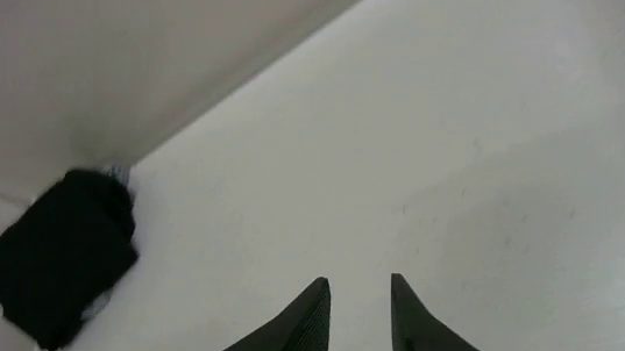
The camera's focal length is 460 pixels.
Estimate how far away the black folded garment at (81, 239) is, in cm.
63.5
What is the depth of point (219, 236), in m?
0.495
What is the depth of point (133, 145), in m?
0.694
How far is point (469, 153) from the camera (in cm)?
34.4
